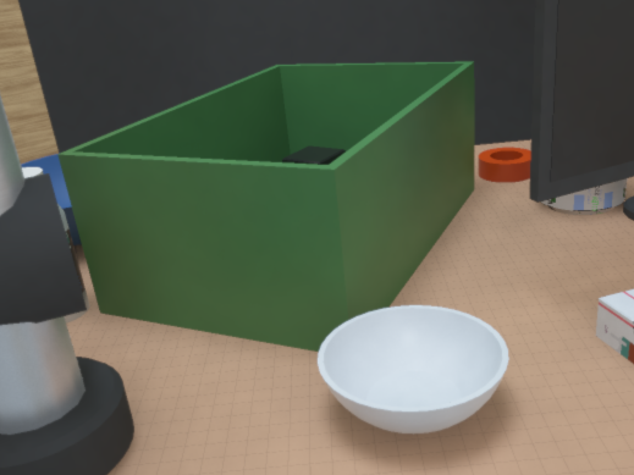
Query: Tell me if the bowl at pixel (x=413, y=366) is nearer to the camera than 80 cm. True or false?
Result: true
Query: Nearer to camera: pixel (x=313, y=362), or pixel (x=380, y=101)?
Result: pixel (x=313, y=362)
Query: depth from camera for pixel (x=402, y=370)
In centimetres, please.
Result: approximately 39.3 cm
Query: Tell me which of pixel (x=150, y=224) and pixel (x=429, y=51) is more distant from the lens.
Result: pixel (x=429, y=51)
